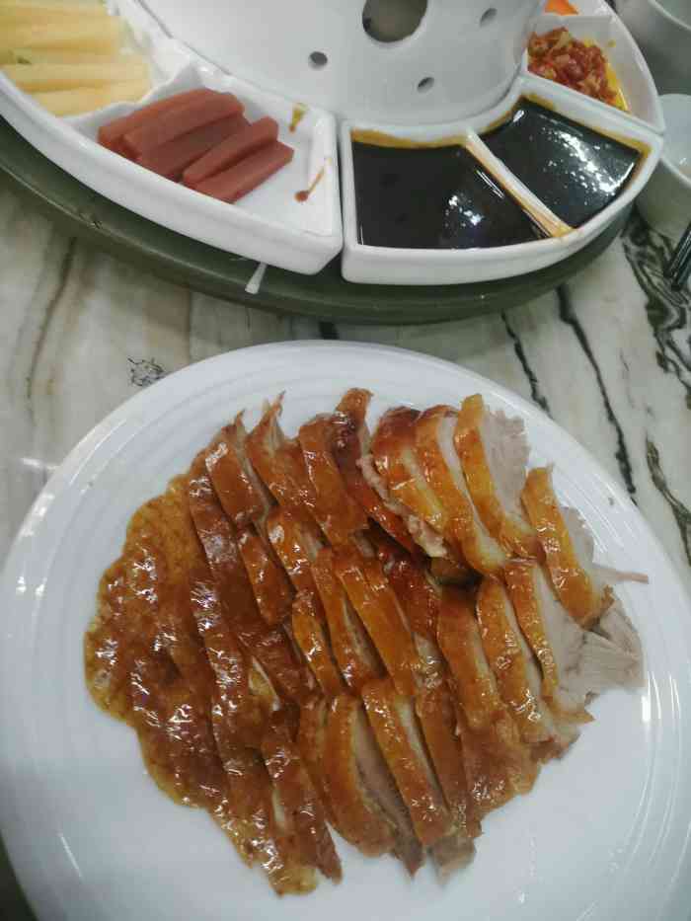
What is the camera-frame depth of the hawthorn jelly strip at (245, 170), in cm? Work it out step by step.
Edges: (206, 195), (291, 149)
Actual span parallel to the image plane ≈ 5.0 cm
Apparent span = √((291 - 206)² + (195 - 149)²) = 97 px
Focal length ≈ 720 px
Depth = focal length · actual span / apparent span = 720 · 5.0 / 97 = 37.1 cm
